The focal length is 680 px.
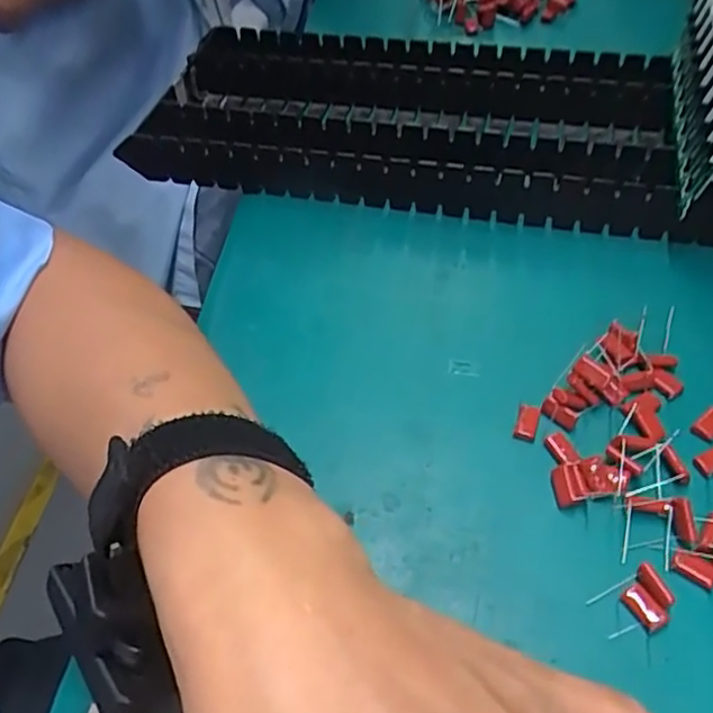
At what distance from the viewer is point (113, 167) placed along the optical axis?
615 millimetres

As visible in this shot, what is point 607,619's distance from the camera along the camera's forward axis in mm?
247

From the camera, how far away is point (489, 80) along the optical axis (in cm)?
42.3

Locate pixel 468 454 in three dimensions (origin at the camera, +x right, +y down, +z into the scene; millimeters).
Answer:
(49, 43, 297)

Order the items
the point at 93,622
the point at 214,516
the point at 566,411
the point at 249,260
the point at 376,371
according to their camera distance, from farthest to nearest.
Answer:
the point at 249,260
the point at 376,371
the point at 566,411
the point at 93,622
the point at 214,516

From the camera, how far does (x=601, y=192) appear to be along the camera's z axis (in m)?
0.358

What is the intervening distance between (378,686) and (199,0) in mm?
561

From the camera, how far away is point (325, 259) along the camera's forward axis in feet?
1.193

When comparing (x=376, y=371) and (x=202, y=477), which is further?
(x=376, y=371)

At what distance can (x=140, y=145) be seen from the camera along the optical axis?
40.1 cm

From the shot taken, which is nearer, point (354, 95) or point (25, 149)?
point (354, 95)

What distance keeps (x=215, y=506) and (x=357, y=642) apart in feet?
0.167

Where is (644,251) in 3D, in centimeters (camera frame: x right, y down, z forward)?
(15.4, -5.6, 36.5)

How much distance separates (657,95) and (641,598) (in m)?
0.301

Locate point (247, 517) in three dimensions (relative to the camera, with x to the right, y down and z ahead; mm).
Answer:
(-28, 42, 179)

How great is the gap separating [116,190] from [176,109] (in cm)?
23.8

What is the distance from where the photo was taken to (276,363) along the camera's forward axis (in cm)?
34.5

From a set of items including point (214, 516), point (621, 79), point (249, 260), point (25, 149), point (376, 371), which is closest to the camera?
point (214, 516)

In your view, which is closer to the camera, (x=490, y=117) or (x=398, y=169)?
(x=398, y=169)

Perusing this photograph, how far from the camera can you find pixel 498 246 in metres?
0.380

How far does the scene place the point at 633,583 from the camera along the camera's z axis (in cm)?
25.1

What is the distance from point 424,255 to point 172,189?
333 millimetres

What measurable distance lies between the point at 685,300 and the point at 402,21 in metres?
0.359
